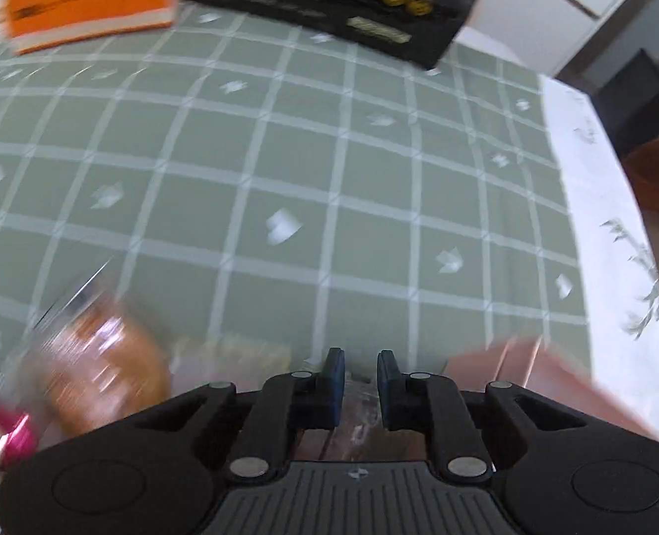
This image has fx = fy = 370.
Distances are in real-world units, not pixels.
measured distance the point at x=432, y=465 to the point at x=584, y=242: 276 millimeters
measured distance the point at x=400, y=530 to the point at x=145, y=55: 297 millimeters
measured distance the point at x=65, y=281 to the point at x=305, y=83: 196 millimeters
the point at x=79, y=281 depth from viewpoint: 156 millimeters
